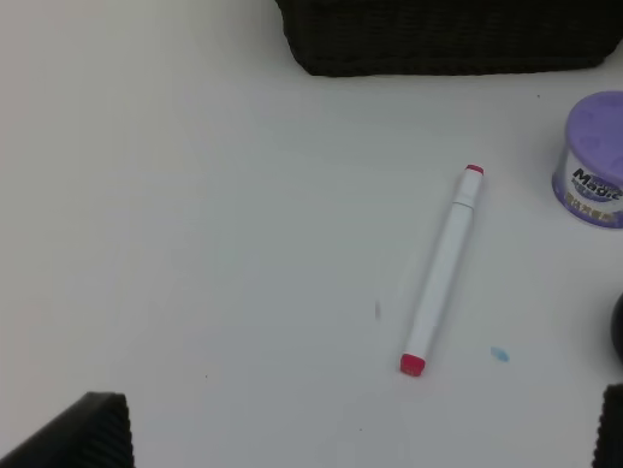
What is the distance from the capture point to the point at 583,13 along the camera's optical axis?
0.60 meters

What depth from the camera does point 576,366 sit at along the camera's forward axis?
51.4 centimetres

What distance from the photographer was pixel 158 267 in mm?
559

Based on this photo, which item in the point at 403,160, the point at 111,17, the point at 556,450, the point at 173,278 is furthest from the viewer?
the point at 111,17

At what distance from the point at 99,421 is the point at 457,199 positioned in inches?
19.68

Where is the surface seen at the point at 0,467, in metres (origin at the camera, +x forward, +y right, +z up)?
(0.094, -0.039, -0.029)

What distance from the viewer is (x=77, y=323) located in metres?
0.53

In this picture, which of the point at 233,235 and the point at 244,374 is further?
the point at 233,235

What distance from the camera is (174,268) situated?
0.56 meters

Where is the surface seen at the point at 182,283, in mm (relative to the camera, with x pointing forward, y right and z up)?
(551, -96, -37)

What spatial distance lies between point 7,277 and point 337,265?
243 mm

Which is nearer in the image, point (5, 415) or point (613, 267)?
point (5, 415)

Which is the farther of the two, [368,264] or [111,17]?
[111,17]

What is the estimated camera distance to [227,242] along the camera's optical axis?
1.882 ft

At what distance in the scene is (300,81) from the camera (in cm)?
68.5

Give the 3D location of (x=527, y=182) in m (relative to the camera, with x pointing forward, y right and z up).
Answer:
(0.616, 0.184, 0.044)

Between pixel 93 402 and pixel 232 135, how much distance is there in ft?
1.78

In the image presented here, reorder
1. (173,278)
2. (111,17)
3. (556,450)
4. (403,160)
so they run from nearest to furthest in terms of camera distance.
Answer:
(556,450) < (173,278) < (403,160) < (111,17)

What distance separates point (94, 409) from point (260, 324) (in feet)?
1.38

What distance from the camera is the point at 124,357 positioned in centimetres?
51.4

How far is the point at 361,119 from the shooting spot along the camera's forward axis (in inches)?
25.87

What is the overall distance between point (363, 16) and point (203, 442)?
352 mm

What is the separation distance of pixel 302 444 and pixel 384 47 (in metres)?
0.34
